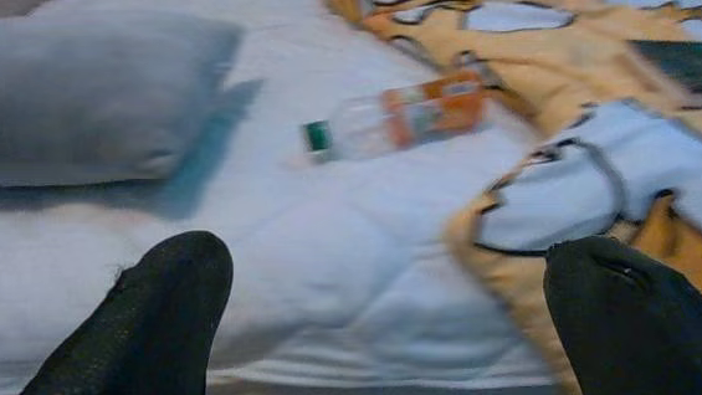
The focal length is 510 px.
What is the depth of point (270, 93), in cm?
62.6
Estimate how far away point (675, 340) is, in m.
0.065
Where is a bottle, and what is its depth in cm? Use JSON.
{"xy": [405, 118], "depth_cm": 47.4}
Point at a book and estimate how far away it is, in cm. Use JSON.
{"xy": [697, 72], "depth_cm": 45.8}
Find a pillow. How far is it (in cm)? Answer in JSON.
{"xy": [73, 99], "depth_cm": 42.6}
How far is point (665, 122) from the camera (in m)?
0.384
